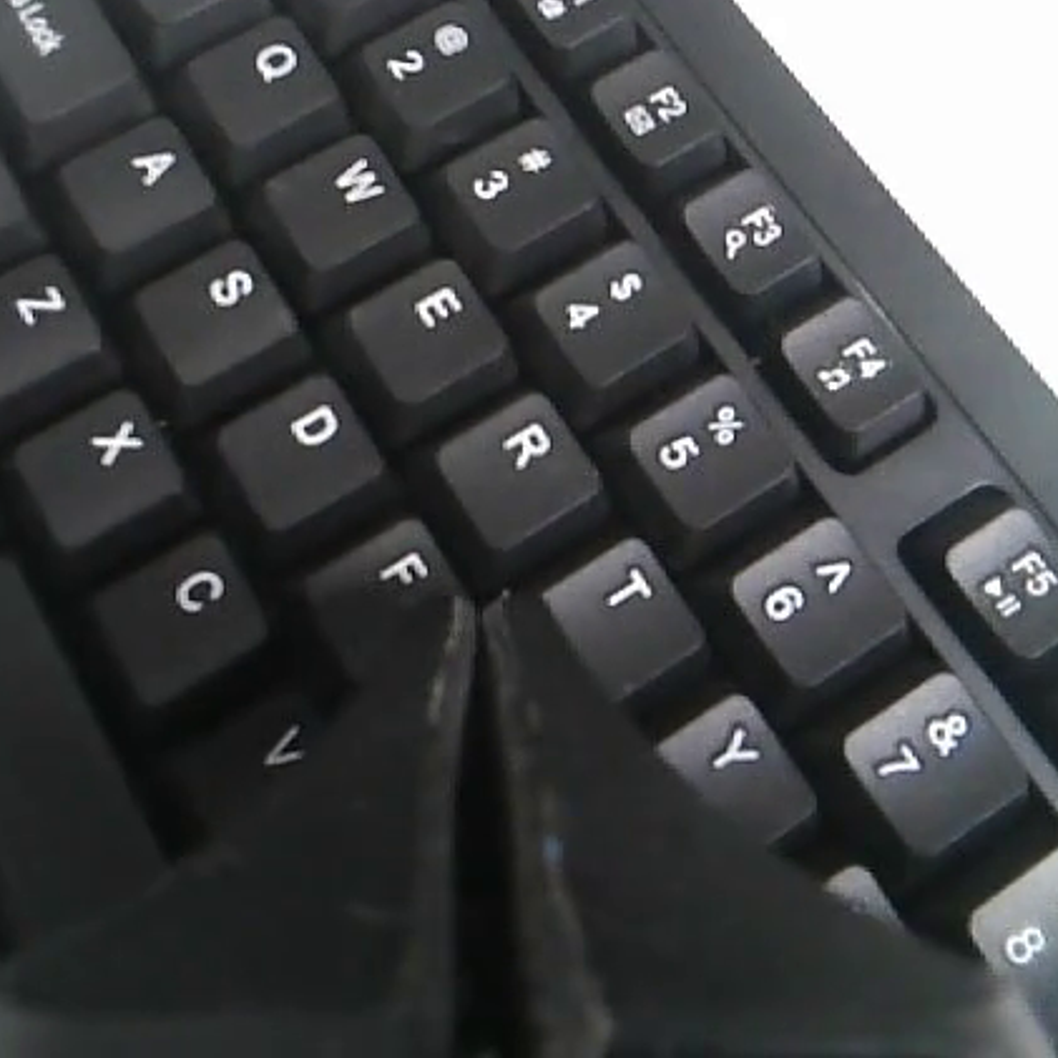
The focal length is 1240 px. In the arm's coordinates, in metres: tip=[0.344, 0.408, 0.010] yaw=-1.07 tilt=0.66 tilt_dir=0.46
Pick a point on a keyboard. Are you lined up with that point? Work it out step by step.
Keyboard: pixel (229, 247)
Going straight down, the gripper lands at: (475, 754)
Gap right in the image ≈ -0.028 m
Gap up in the image ≈ 0.054 m
Image right, in the arm's axes = (cos(yaw), sin(yaw)) = (cos(-1.07), sin(-1.07)) = (0.480, -0.877)
Image up, in the arm's axes = (-sin(yaw), cos(yaw)) = (0.877, 0.480)
Move = gap right · image right + gap up · image up = -0.028 · (0.480, -0.877) + 0.054 · (0.877, 0.480) = (0.034, 0.050) m
Goal = tip + move = (0.344, 0.408) + (0.034, 0.050) = (0.378, 0.458) m
Distance to move = √(0.034² + 0.050²) = 0.060 m
Lined up (within 0.02 m)? 0.060 ≥ 0.02, so no
